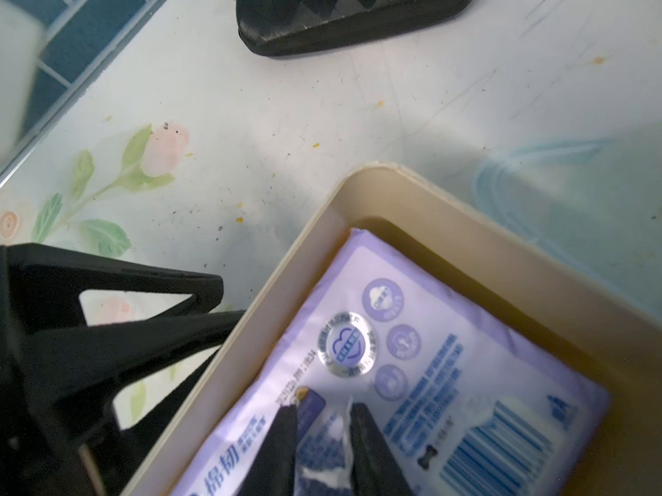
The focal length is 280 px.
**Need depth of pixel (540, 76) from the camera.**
184 millimetres

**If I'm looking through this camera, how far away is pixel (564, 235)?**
162 millimetres

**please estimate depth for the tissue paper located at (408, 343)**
91 millimetres

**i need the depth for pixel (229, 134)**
211 millimetres

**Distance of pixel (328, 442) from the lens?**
84 millimetres

